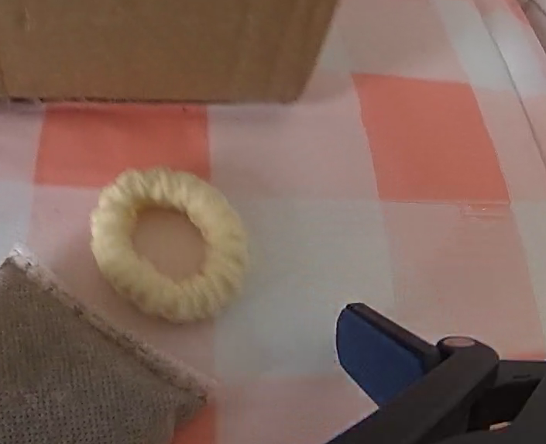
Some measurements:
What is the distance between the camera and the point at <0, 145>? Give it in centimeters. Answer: 16.7cm
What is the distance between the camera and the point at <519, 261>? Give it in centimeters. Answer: 19.6cm
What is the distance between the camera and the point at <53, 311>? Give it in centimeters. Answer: 12.8cm
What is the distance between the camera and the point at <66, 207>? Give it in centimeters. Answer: 16.5cm
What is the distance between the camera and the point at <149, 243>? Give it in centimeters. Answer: 16.3cm
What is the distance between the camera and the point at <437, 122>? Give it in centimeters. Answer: 21.7cm
